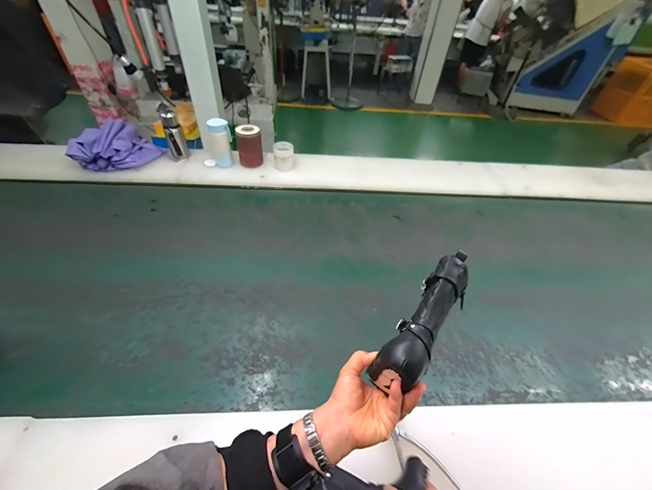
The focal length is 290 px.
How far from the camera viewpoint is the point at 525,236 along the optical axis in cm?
109.6

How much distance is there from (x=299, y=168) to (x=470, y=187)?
760 millimetres

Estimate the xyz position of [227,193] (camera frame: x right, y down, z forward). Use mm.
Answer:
(-403, -209, 1172)

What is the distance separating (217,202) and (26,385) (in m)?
0.74

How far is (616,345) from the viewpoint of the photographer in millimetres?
818

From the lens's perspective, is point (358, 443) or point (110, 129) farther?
point (110, 129)

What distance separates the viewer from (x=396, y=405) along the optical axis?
34.4 cm

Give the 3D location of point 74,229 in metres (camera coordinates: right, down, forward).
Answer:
(-0.923, -0.057, 1.053)

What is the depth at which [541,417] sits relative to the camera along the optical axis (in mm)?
620

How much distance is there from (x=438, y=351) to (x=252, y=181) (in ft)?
3.19

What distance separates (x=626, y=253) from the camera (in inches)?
40.86

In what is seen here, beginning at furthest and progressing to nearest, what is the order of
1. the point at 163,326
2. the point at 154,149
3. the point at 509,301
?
the point at 154,149 > the point at 509,301 > the point at 163,326

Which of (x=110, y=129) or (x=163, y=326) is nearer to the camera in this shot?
(x=163, y=326)

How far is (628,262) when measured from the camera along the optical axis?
1.00 meters

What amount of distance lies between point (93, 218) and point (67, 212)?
148 millimetres

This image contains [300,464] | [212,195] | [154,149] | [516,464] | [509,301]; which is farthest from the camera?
[154,149]

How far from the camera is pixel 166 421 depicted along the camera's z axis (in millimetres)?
576

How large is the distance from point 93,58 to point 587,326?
2.27m

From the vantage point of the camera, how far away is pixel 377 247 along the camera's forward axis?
101.4 cm

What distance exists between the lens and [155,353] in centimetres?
72.0

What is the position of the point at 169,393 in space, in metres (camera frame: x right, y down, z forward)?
(-0.356, 0.336, 0.653)

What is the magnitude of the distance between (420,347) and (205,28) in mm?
1267

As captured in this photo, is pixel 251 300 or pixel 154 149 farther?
pixel 154 149
